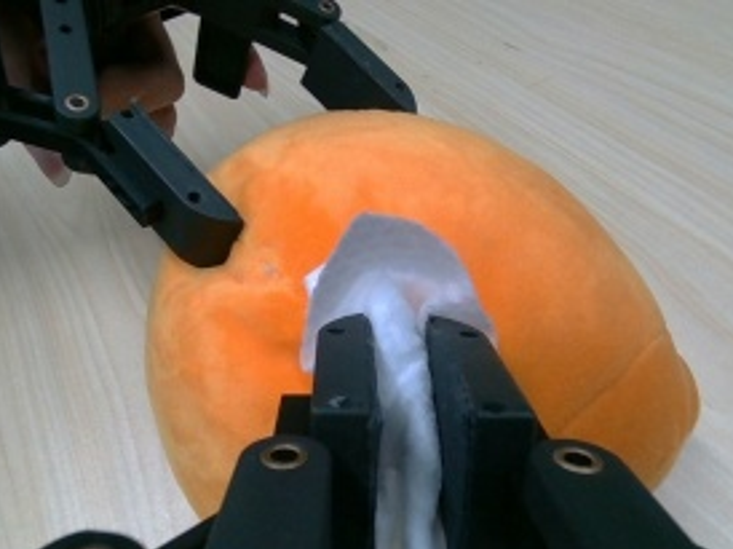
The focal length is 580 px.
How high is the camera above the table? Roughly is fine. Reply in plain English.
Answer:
The camera is at 18cm.
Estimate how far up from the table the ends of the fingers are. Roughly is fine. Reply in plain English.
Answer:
The drop is 9cm.
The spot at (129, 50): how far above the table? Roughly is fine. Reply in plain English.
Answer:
Its height is 10cm.
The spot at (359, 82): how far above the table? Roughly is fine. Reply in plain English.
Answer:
Its height is 9cm.
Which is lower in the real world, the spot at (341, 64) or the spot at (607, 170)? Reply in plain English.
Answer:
The spot at (607, 170) is lower.
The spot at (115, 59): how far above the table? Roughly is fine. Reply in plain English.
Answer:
Its height is 10cm.
